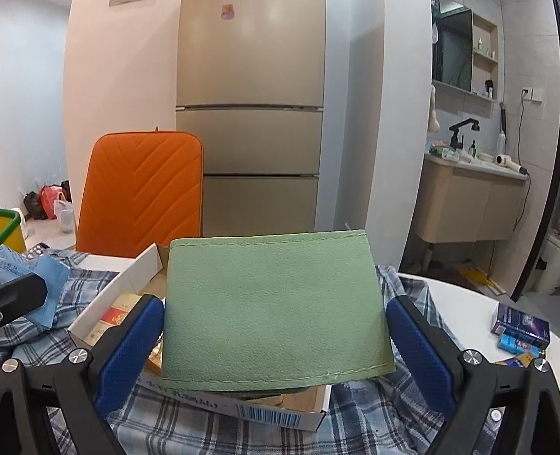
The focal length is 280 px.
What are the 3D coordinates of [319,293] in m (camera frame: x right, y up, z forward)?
(0.016, -0.027, 0.114)

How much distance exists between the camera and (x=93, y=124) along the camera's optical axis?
1280mm

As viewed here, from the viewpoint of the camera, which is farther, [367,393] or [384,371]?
[367,393]

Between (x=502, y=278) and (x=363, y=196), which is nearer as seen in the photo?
(x=363, y=196)

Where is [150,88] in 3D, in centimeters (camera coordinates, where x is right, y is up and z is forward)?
(-68.8, 73.5, 124.3)

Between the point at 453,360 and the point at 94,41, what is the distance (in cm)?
185.2

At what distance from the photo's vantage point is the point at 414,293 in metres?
0.325

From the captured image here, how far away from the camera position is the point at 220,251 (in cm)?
12.3

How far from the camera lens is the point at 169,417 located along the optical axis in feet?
0.595

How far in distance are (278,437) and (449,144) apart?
1.772 meters

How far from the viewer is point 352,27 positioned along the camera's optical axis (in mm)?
1168

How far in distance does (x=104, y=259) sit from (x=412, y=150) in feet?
3.719

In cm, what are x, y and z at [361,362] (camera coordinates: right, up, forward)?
(3.2, -5.4, 10.0)

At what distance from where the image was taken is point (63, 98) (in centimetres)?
117.8

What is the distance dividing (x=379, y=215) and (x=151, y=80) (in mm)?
1328

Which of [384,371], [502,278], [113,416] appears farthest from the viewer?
[502,278]

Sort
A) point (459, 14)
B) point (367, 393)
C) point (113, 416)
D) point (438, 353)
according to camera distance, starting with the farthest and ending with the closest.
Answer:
point (459, 14), point (367, 393), point (113, 416), point (438, 353)

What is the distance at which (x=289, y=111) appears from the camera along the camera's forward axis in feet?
2.946

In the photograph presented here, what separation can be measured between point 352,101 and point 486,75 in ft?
3.479

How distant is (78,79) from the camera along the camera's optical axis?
1.149 m

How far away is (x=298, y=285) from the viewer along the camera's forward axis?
11.6 centimetres

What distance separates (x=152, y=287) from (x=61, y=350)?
14.7cm

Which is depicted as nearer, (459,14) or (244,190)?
(244,190)
